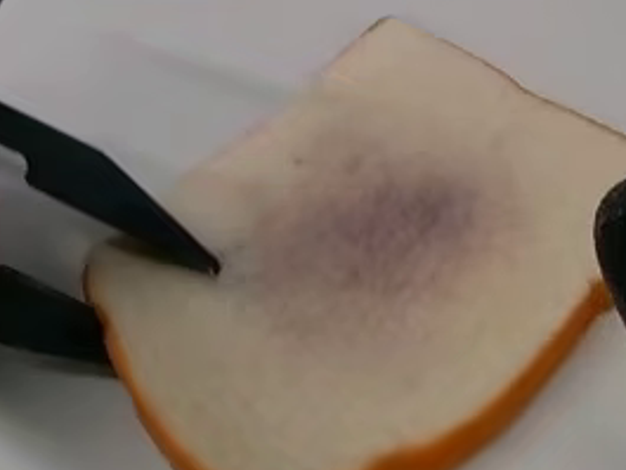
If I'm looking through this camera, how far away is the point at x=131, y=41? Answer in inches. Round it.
12 inches
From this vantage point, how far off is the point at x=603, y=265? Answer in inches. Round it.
4 inches
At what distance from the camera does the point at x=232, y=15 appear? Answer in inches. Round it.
12 inches
